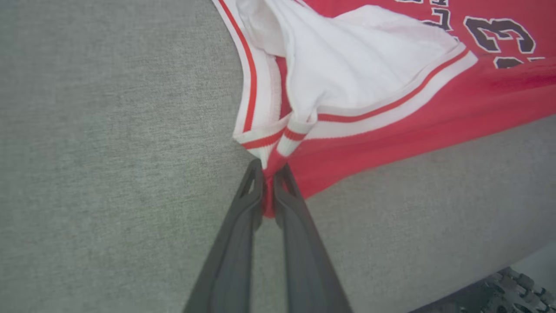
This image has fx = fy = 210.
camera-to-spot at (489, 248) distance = 16.1 cm.
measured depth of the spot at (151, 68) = 13.9 cm.
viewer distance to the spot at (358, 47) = 14.9 cm.
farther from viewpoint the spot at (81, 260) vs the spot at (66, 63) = The spot at (66, 63).
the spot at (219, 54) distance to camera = 14.8 cm.
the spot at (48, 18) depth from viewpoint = 14.1 cm.
